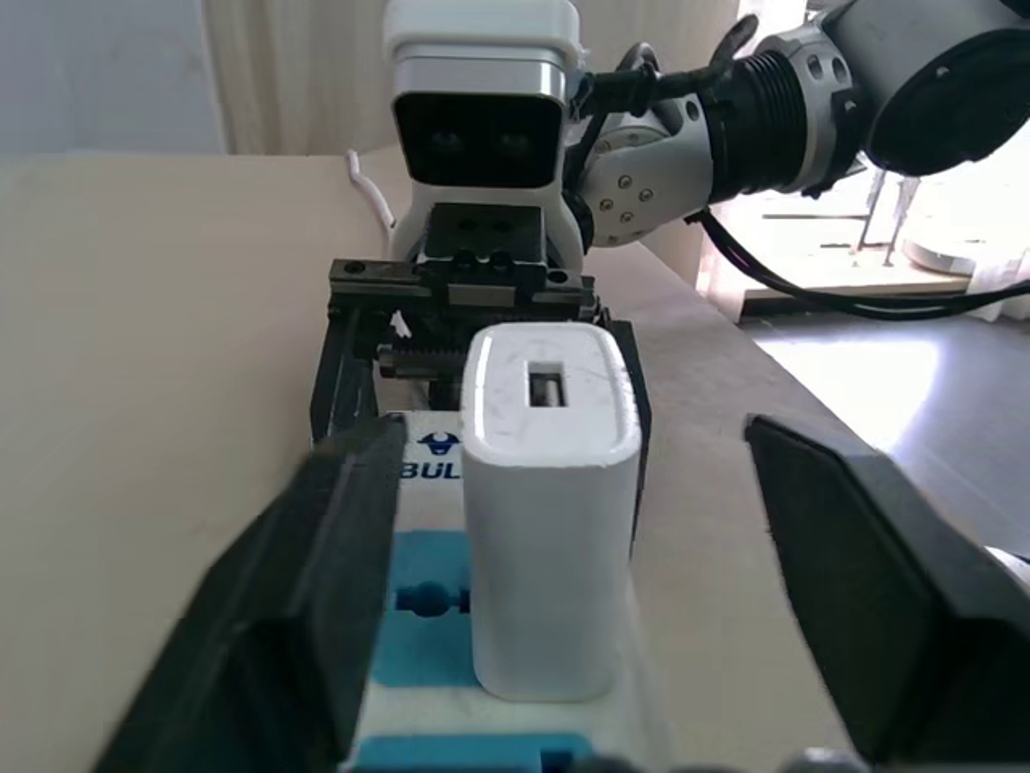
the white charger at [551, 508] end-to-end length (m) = 0.07
